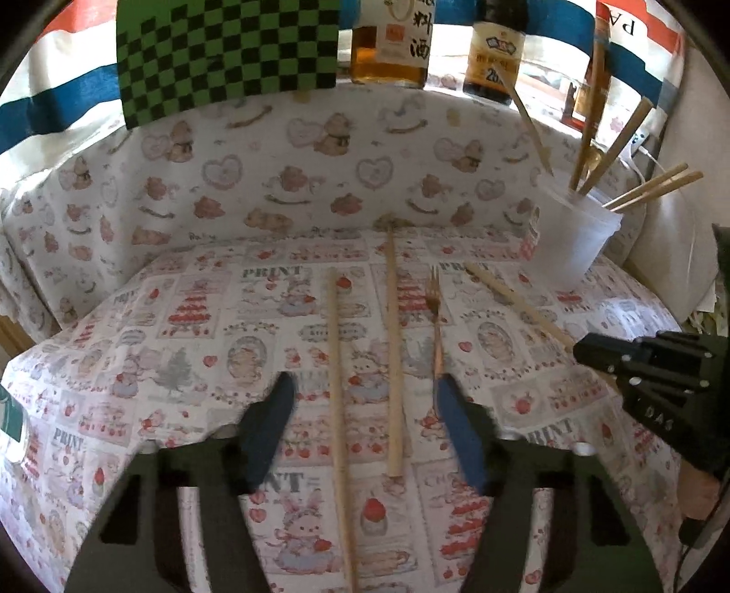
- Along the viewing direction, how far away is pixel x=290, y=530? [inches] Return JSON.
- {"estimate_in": 4.0}
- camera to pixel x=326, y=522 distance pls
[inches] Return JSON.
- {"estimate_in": 4.2}
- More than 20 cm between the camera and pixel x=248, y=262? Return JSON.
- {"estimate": true}
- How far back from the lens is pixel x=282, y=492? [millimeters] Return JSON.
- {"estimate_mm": 115}
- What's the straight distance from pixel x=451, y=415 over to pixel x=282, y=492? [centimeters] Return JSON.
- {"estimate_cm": 9.3}
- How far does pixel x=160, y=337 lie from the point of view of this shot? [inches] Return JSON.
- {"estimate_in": 6.8}
